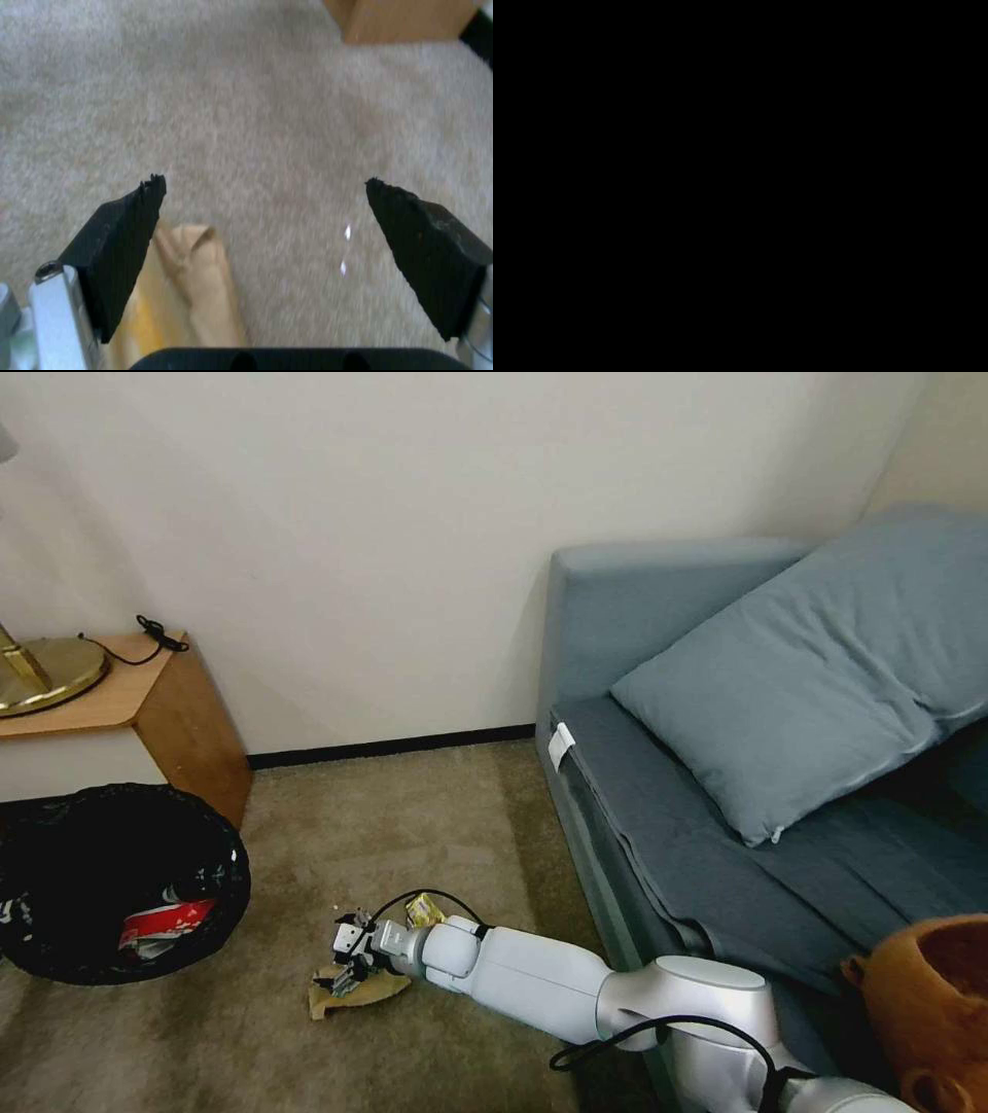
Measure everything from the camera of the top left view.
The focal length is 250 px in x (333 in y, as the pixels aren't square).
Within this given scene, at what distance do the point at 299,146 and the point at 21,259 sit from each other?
0.281m

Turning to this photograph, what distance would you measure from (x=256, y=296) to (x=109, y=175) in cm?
16.4

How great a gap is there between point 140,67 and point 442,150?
440mm

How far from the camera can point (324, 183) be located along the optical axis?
29.5cm

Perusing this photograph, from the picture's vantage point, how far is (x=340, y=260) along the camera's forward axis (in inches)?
9.99

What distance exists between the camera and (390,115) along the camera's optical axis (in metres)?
0.386

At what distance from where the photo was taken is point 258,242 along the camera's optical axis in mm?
243

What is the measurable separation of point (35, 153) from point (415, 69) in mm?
585

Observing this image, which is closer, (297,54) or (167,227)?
(167,227)

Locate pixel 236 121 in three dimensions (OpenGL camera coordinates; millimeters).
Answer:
(-15, 60, -310)

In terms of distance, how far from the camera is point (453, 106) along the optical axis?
0.438 metres

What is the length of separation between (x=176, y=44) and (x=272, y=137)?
176 mm

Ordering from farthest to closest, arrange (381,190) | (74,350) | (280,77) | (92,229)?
(280,77) → (381,190) → (92,229) → (74,350)

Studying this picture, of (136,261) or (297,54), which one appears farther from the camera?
(297,54)

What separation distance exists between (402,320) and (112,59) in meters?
0.393

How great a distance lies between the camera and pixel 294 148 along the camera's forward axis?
309 mm

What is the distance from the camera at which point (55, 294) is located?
0.063 m

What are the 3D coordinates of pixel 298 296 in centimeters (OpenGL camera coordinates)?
(4.7, -7.6, -22.9)

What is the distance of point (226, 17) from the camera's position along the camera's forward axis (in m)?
0.414

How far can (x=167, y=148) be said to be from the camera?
270 mm

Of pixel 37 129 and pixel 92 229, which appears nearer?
pixel 92 229

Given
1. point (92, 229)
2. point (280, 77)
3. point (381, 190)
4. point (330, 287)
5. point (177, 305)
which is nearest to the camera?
point (92, 229)

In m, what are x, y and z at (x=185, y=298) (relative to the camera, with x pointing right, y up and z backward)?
(-0.049, -0.066, -0.197)
